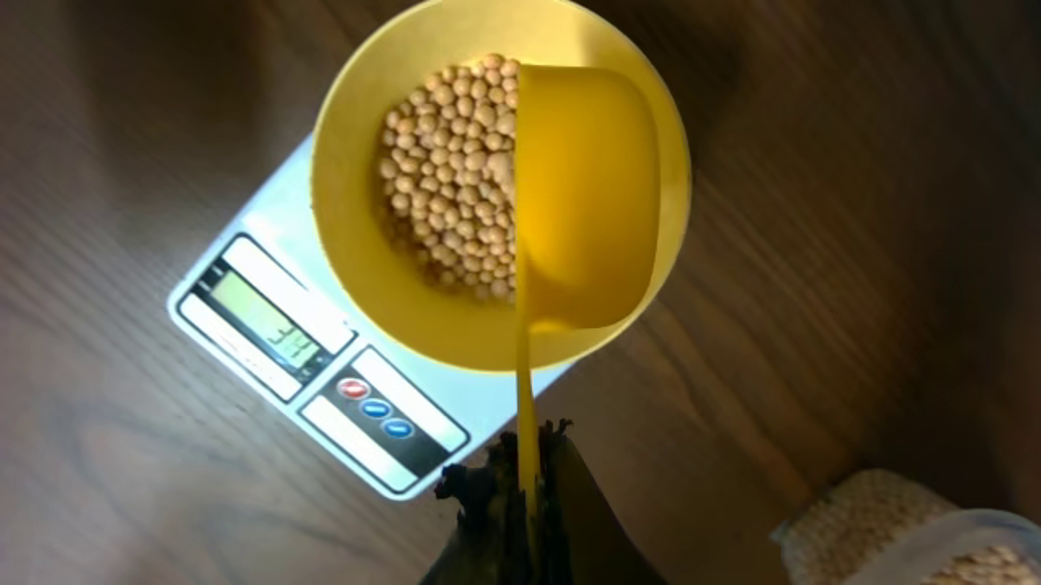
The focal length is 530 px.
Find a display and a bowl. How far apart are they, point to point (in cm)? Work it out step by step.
Display: pixel (248, 306), depth: about 23.7 cm
Bowl: pixel (544, 31), depth: about 16.4 cm
Gap across the image: about 15.7 cm
Depth gap = 23.7 - 16.4 = 7.3 cm
Total distance = sqrt(gap across the image^2 + depth gap^2) = sqrt(15.7^2 + 7.3^2) = 17.3 cm
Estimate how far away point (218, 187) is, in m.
0.239
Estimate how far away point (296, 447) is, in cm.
27.7
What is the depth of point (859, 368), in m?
0.277
